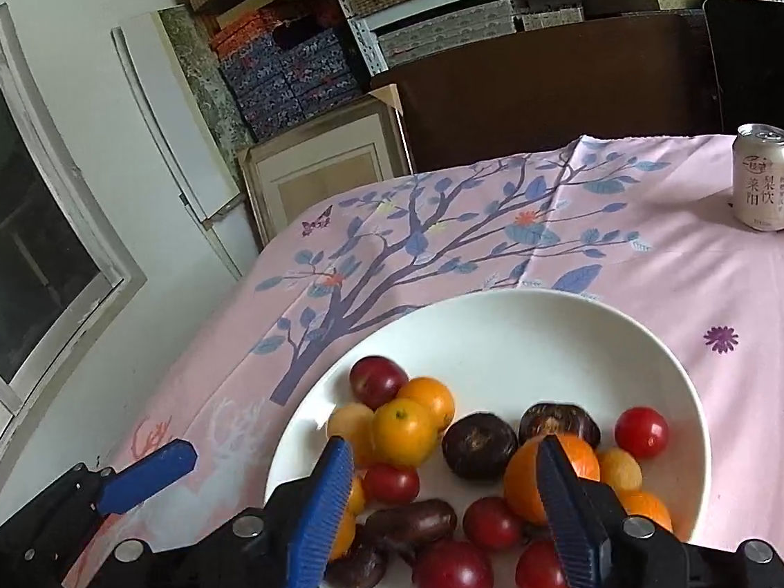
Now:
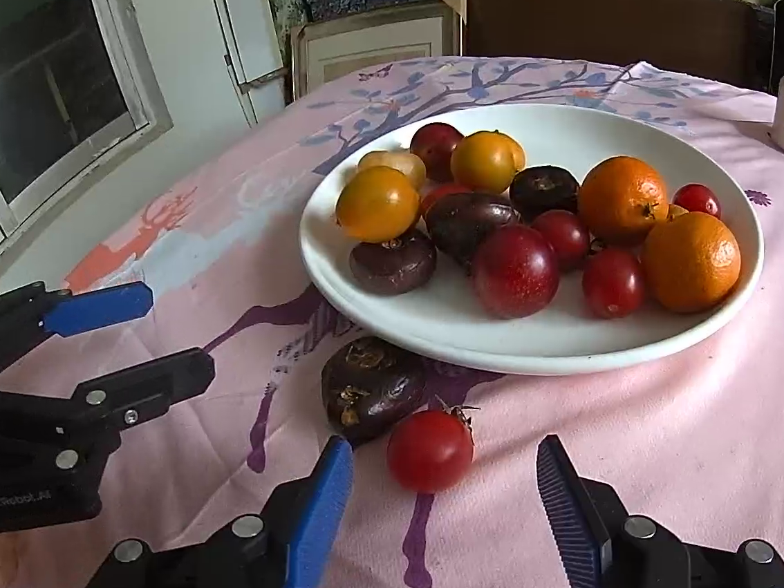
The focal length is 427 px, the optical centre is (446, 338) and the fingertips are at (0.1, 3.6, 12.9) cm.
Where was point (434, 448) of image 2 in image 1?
out of view
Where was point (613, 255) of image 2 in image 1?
[540, 551]
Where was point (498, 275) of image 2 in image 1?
out of view
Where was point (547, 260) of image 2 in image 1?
[476, 570]
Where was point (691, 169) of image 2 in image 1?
[638, 361]
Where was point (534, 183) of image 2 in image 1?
[465, 443]
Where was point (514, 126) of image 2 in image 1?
[447, 334]
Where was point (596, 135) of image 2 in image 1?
[532, 326]
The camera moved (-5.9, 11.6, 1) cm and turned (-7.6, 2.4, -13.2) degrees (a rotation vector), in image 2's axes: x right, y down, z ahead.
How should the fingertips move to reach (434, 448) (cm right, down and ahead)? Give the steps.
Same point in image 1: out of view, so can't triangulate
Depth ~ 13.9 cm
Right of the camera = (x - centre x) * depth / focal length = (434 - 446) * 13.9 / 427 = -0.4 cm
Down from the camera = (y - centre y) * depth / focal length = (448 - 338) * 13.9 / 427 = 3.6 cm
Offset = (right, down, depth) - fingertips = (-0.4, 3.6, 13.9) - (0.1, 3.6, 12.9) = (-0.5, 0.0, 1.0) cm
Between the fingers? maybe
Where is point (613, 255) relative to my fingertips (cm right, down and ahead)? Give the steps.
Same point in image 1: (540, 551)
Lens distortion: too large to triangulate
Depth ~ 17.0 cm
Right of the camera ~ 7.1 cm
Down from the camera ~ -3.5 cm
Offset = (right, down, depth) - fingertips = (7.1, -3.5, 17.0) - (0.1, 3.6, 12.9) = (7.0, -7.1, 4.1) cm
Between the fingers? no
